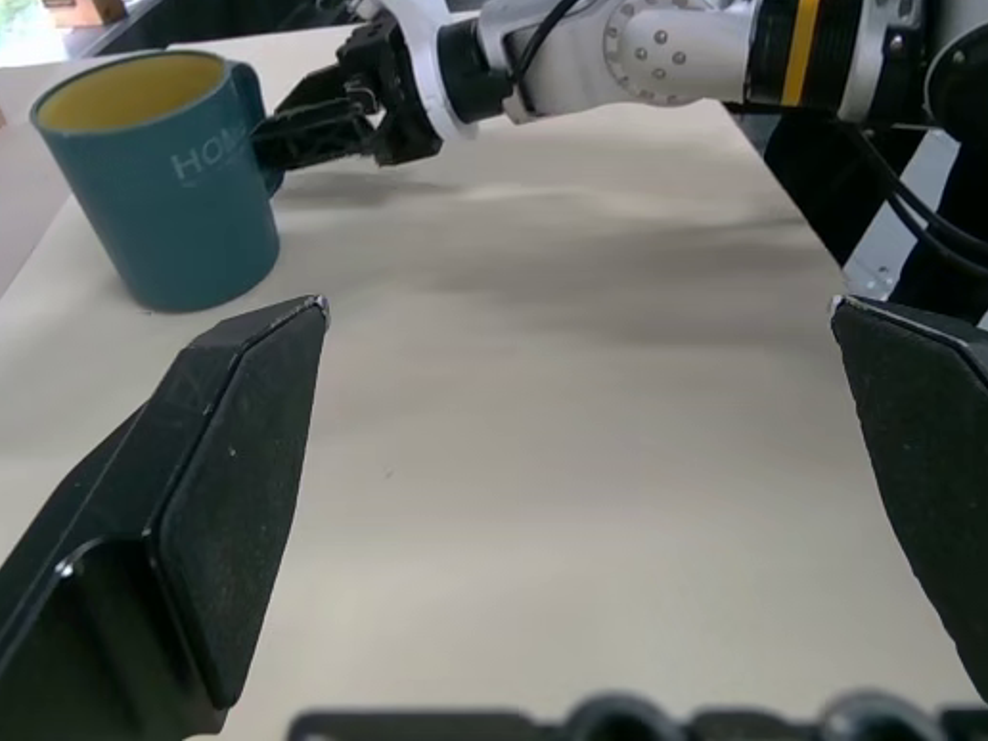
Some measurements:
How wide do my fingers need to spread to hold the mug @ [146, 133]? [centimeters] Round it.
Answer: 8 cm, roughly.
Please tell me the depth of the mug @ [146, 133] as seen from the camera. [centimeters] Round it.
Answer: Estimated at 29 cm.
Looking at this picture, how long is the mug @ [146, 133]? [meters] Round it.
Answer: 0.11 m or so.
